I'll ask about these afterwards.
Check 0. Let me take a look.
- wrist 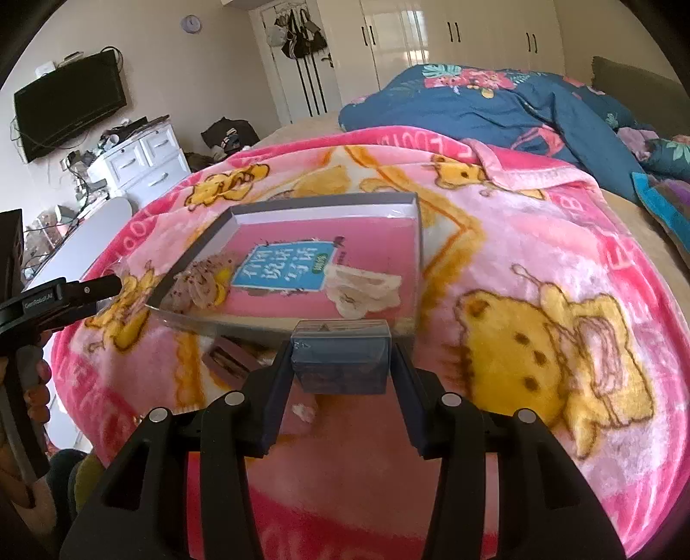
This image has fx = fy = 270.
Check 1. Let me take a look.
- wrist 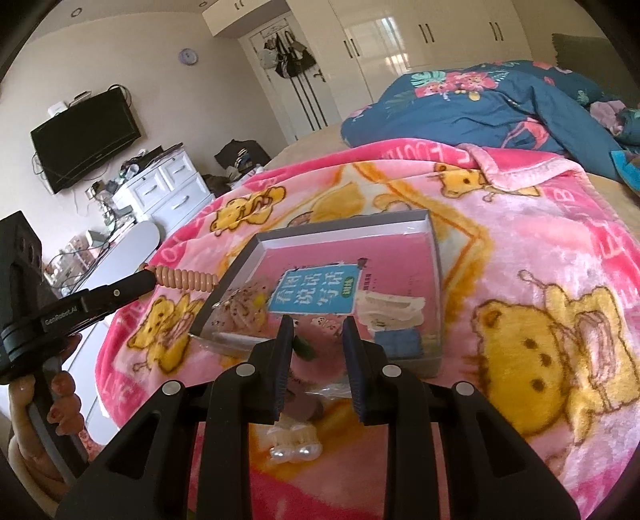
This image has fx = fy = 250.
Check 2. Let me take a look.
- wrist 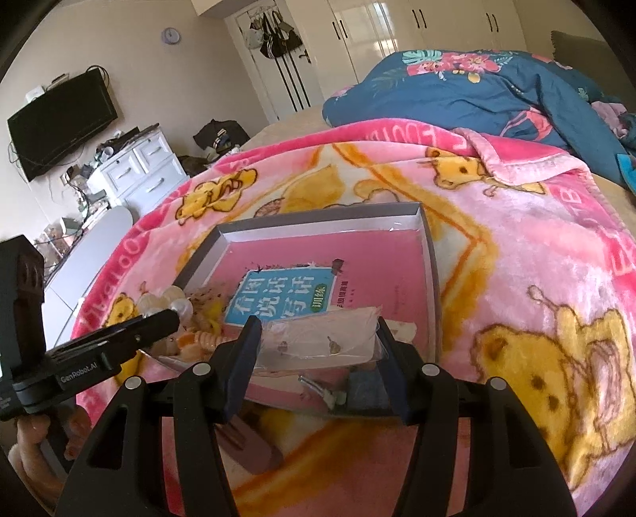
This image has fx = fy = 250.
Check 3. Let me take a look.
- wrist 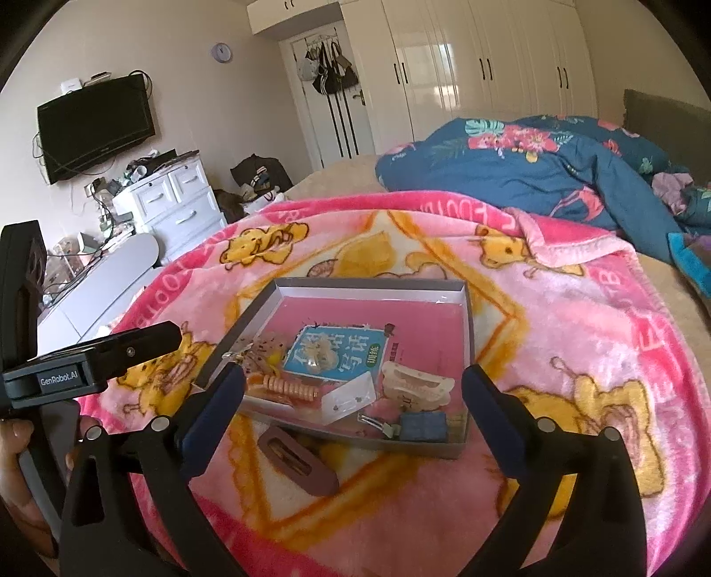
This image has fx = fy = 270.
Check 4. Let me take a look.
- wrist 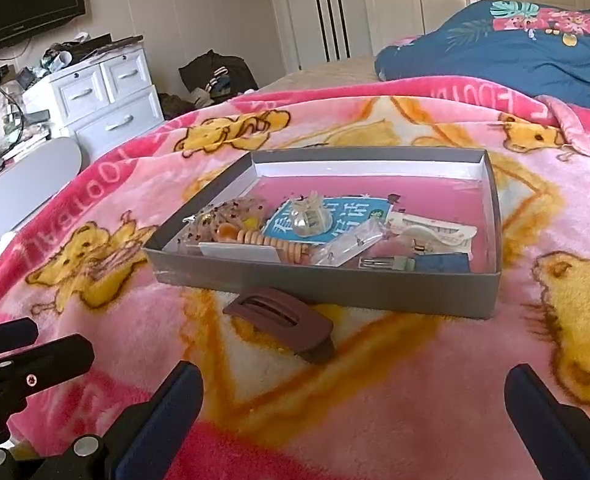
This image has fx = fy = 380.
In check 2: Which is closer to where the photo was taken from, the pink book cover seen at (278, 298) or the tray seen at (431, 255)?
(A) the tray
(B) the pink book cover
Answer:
A
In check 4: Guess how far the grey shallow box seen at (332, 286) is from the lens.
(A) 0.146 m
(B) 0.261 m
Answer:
B
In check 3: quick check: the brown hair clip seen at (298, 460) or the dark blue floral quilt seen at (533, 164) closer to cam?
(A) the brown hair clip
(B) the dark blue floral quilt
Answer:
A
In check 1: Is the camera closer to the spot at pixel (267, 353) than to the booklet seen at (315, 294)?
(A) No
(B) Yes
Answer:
B
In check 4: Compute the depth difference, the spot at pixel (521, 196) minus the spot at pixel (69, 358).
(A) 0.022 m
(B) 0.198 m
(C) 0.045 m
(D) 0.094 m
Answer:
B
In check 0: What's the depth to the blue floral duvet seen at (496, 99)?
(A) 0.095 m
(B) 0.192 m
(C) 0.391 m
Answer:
C
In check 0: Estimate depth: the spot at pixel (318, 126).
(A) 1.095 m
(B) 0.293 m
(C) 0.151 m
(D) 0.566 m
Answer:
A
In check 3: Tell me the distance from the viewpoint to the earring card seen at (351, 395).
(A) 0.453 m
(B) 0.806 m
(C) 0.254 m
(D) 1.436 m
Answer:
C
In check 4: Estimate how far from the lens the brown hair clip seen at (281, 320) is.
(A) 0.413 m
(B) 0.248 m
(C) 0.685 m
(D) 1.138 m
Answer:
B
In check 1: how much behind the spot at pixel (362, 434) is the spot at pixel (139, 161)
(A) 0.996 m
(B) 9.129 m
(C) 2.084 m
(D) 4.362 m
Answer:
A
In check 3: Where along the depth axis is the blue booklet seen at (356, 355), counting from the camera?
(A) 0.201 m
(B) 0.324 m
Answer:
B
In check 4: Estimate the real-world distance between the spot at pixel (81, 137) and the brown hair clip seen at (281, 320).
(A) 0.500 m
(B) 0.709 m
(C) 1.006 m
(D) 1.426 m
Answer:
D
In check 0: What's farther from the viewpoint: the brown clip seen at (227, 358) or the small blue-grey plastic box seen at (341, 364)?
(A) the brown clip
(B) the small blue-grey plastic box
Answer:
A
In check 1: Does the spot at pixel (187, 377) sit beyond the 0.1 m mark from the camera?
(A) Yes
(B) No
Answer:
A
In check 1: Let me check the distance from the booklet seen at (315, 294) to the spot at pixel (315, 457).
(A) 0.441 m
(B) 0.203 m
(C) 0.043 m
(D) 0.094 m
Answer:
B
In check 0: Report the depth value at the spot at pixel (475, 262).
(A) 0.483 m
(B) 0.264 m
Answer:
B
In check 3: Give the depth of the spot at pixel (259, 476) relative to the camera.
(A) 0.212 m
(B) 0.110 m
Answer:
A
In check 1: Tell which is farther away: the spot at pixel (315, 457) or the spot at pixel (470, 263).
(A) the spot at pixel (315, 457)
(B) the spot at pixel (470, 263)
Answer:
B
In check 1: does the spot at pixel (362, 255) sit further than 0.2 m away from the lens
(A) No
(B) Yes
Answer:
B
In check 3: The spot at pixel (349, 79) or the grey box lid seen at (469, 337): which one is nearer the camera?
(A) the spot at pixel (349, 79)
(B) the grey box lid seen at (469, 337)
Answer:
B
